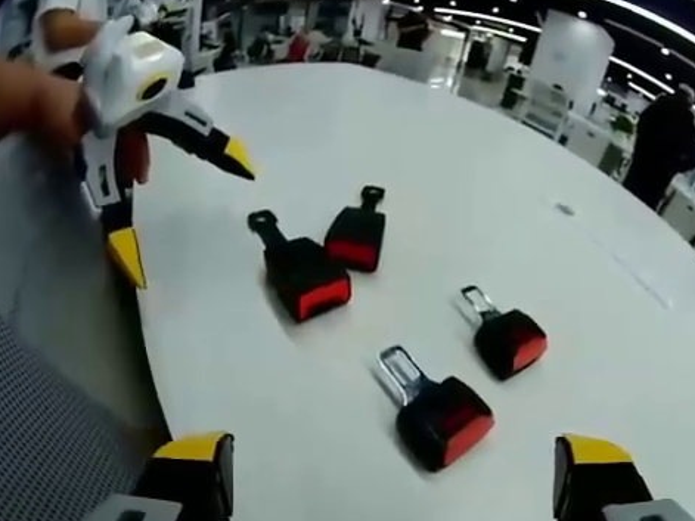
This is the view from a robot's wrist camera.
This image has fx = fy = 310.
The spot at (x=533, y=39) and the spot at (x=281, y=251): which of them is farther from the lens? the spot at (x=533, y=39)
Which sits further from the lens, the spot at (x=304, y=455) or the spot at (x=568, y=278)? the spot at (x=568, y=278)
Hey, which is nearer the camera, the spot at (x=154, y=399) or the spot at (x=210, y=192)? the spot at (x=154, y=399)
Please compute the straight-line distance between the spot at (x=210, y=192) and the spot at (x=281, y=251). ~19.2 centimetres
